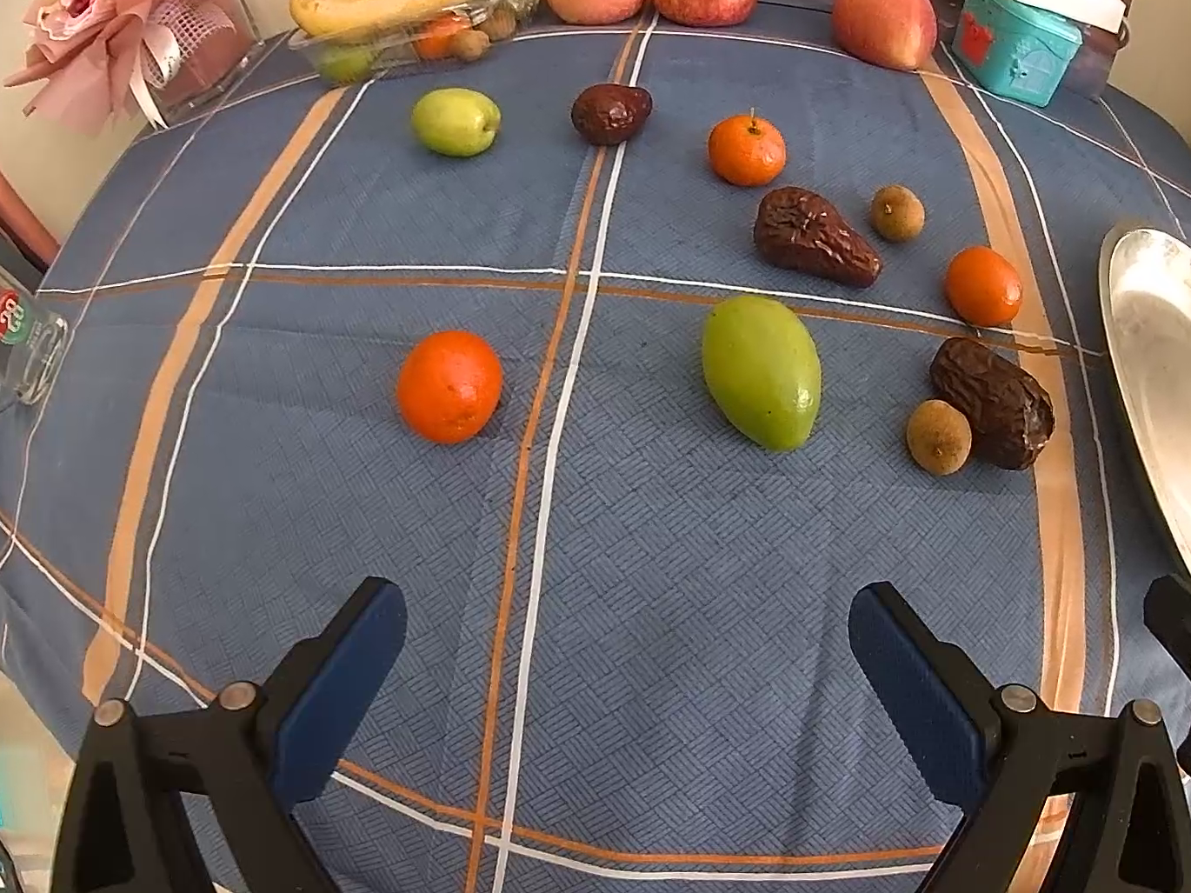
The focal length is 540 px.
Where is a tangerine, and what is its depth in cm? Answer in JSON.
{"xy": [451, 372], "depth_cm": 16.8}
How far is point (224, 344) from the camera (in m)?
0.221
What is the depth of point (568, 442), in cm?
18.8
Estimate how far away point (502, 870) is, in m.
0.128
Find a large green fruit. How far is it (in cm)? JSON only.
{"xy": [761, 364], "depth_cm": 16.3}
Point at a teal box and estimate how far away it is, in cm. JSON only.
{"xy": [993, 35], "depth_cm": 23.4}
